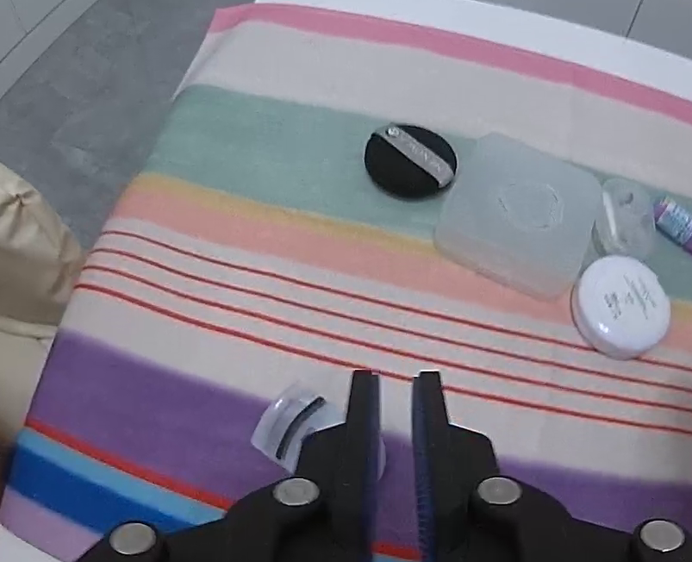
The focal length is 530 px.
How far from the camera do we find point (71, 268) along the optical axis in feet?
0.938

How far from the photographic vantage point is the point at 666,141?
12.93 inches

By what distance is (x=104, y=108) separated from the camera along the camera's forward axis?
999mm

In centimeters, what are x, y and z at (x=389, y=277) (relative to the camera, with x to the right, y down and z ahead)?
(2.3, -0.2, 27.7)

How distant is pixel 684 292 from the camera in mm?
270

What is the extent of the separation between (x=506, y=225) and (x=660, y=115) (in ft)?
0.664

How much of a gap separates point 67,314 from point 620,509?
0.303 m

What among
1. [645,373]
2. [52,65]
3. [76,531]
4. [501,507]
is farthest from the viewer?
[52,65]

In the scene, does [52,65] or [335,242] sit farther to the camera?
[52,65]

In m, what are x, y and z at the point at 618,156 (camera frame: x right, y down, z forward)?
(0.185, -0.084, 0.320)

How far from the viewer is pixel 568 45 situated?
37.9 cm

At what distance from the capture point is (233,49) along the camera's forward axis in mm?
369

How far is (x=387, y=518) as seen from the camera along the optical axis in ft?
0.718

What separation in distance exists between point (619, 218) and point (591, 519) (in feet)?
0.560

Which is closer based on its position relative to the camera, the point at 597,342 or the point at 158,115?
the point at 597,342

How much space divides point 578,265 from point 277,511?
0.742ft

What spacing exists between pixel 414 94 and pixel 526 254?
152 millimetres

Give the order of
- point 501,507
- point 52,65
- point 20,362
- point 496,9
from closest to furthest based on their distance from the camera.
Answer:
point 501,507 → point 20,362 → point 496,9 → point 52,65

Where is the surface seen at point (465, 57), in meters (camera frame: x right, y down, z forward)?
(0.088, -0.168, 0.365)

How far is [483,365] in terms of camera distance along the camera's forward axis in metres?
0.253

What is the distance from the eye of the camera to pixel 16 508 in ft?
0.695

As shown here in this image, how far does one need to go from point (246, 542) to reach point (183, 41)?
1240 mm

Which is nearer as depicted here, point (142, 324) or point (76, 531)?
point (76, 531)
